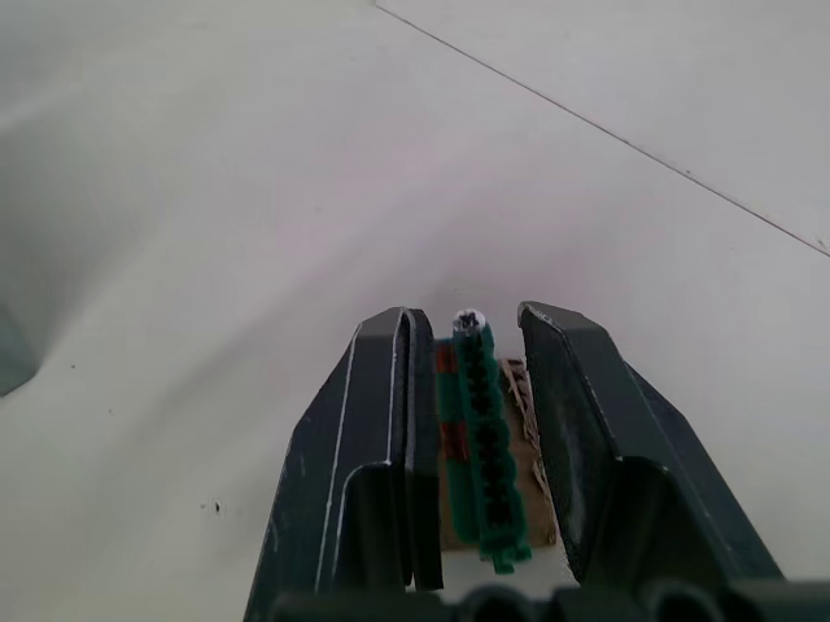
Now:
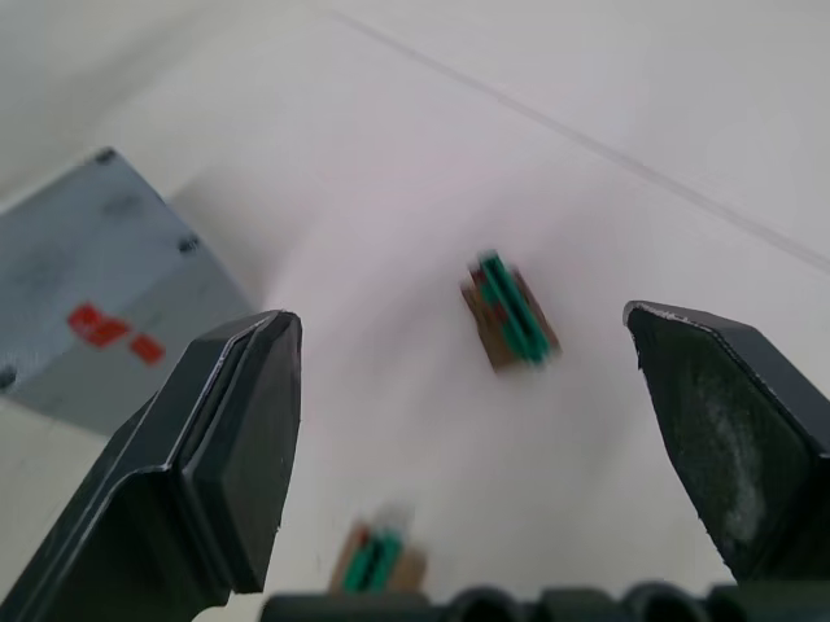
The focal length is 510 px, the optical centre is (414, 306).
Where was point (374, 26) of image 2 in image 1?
out of view
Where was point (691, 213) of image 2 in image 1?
[767, 252]
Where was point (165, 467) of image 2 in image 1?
on the gripper
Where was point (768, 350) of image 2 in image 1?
on the gripper
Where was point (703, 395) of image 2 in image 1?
on the gripper
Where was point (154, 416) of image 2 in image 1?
on the gripper
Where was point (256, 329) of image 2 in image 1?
on the gripper
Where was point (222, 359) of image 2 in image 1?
on the gripper
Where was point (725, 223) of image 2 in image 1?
[816, 271]
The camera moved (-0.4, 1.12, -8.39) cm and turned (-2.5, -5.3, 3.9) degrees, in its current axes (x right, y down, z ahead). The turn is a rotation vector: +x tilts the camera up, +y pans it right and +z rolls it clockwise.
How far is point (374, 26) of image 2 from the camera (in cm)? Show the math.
In image 1: out of view, so can't triangulate
Depth ≈ 31.5 cm
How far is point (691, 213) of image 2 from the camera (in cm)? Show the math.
In image 1: (767, 252)
Lens distortion: small
Corrected for the turn = (767, 252) rotated by (2.5, 5.3, -3.9) degrees = (839, 197)
Shift in x = 839 − 691 = 148 px
Pixels from centre = 839 − 414 = 425 px
Depth = (focal length × move right − pixels from centre × move ahead) ÷ shift = (510 × (-0.4) − 425 × (-8.39)) ÷ 148 = (-204 − (-3565.75)) ÷ 148 = 3361.75 ÷ 148 = 22.7 cm
